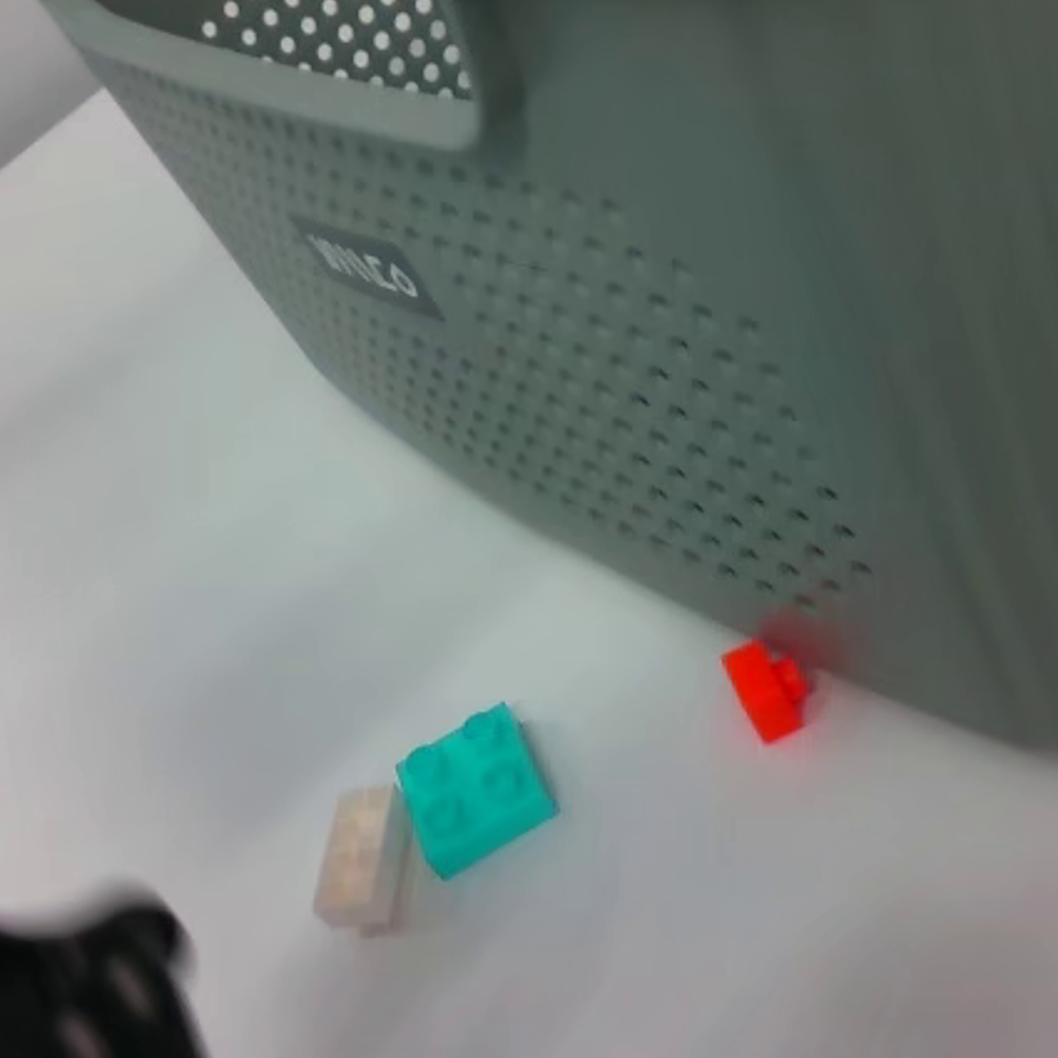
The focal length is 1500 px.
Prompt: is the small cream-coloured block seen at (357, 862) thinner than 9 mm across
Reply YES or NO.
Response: NO.

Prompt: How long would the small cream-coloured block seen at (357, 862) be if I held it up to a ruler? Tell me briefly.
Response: 35 mm or so.

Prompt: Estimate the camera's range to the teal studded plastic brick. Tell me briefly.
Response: Somewhere near 349 mm.

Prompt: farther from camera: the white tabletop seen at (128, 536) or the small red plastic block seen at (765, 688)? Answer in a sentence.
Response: The white tabletop is the more distant one.

